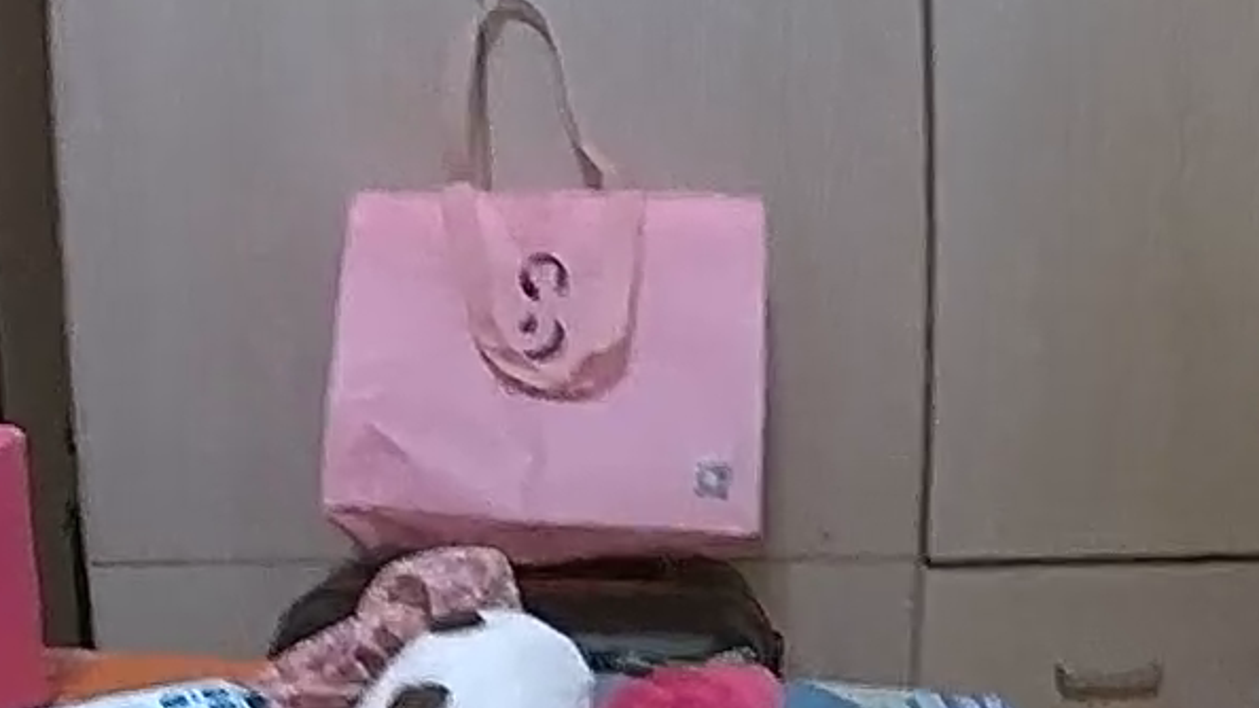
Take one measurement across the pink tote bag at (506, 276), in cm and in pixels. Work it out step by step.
Actual size: about 31.1 cm
Edge pixels: (342, 271), (766, 286)
Size in the image = sqrt((766 - 342)^2 + (286 - 271)^2) = 424 px
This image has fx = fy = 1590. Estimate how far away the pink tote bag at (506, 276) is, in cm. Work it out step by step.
Depth = focal length * actual size / size in the image = 1590 * 31.1 / 424 = 116.6 cm
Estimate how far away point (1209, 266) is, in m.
1.16
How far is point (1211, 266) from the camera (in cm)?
116.2
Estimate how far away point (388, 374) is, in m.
1.15
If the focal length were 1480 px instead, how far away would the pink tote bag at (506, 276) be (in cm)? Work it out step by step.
Depth = focal length * actual size / size in the image = 1480 * 31.1 / 424 = 108.6 cm
